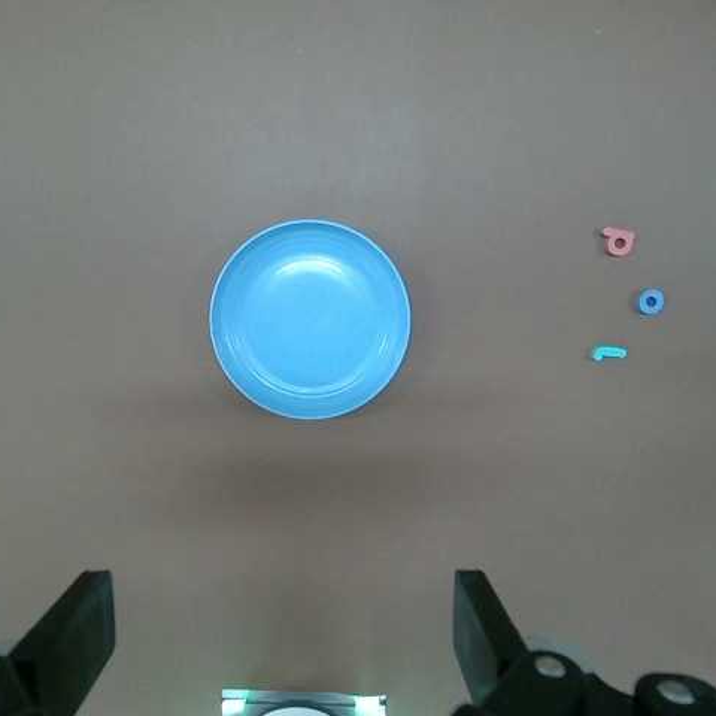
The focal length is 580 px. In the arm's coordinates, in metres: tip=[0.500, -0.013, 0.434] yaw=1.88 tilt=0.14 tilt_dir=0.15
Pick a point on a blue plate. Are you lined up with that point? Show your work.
Blue plate: pixel (311, 321)
Where the gripper would land: (321, 331)
Offset right in the picture ≈ -0.010 m
Offset up in the picture ≈ 0.009 m
Picture right, in the arm's axes = (cos(yaw), sin(yaw)) = (cos(1.88), sin(1.88)) = (-0.304, 0.953)
Picture up, in the arm's axes = (-sin(yaw), cos(yaw)) = (-0.953, -0.304)
Move = offset right × picture right + offset up × picture up = -0.010 × (-0.304, 0.953) + 0.009 × (-0.953, -0.304) = (-0.006, -0.012) m
New position = tip + move = (0.500, -0.013) + (-0.006, -0.012) = (0.494, -0.025) m
Length of the move = √((-0.006)² + (-0.012)²) = 0.013 m
Lined up (within 0.02 m)? 0.013 < 0.02, so yes
